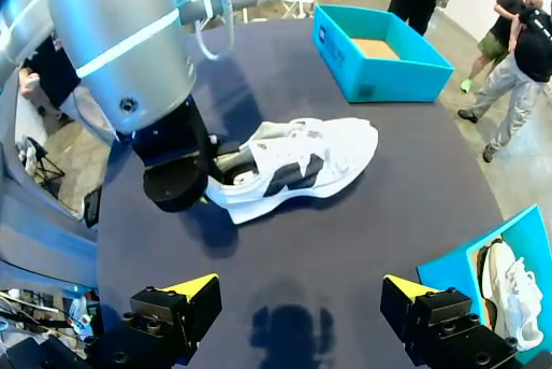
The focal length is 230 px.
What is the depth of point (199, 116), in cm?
22.5
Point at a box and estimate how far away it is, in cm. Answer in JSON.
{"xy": [393, 67], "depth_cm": 42.7}
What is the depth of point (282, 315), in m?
0.329
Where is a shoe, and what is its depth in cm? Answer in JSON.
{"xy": [303, 157], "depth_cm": 30.9}
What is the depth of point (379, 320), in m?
0.332
